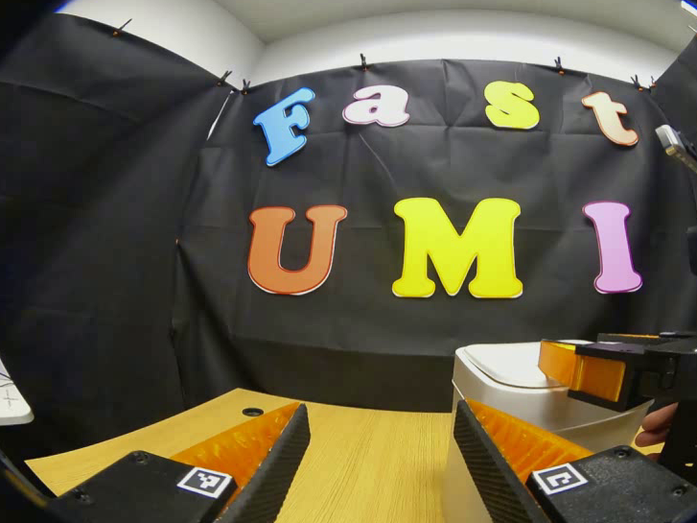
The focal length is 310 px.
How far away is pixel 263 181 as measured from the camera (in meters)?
0.930

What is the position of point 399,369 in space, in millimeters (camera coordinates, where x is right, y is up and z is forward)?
(117, -294, 683)

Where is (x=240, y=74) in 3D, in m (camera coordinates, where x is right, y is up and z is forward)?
(-0.513, 0.945, 1.065)

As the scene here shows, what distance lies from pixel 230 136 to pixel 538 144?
3.342 feet

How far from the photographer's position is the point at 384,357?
2.282ft

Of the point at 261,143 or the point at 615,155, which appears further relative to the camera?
the point at 261,143

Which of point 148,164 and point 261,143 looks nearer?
point 148,164

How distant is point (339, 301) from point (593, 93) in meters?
1.201

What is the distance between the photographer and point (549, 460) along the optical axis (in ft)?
0.225

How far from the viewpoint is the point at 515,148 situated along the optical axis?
745 millimetres

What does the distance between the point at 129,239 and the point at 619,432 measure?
1.043 metres

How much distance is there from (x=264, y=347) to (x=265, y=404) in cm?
17.8

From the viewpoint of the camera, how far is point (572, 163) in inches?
26.64

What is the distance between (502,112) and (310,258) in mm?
785

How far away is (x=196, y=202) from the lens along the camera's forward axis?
0.891m

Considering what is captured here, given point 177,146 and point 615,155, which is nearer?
point 615,155

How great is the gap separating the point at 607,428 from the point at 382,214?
741mm

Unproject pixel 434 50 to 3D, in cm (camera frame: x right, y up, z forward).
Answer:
(29.7, 95.5, 90.0)

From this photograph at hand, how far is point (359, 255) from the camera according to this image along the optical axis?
79.9 centimetres

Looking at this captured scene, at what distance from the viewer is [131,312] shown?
0.687 m

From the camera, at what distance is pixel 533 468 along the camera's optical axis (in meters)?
0.067
